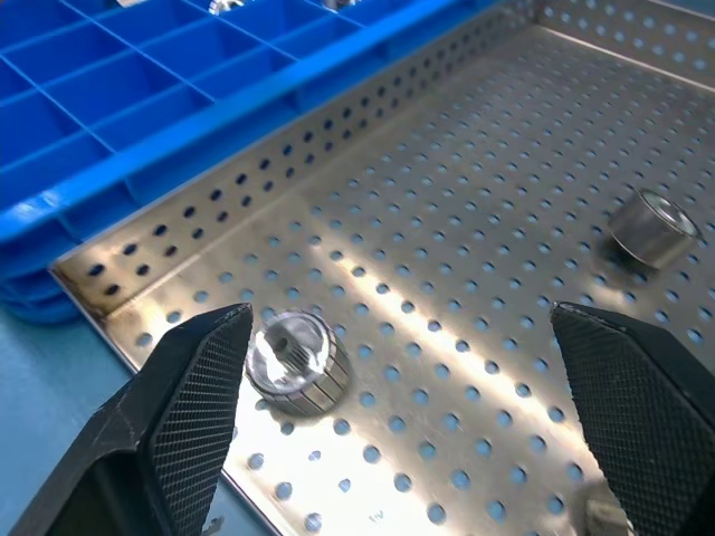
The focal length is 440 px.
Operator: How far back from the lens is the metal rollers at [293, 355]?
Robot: 17.4 cm, roughly.
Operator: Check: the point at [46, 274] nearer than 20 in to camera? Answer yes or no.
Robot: Yes.
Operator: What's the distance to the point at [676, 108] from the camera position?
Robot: The depth is 33.3 cm.
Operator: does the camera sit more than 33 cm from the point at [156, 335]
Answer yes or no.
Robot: No.
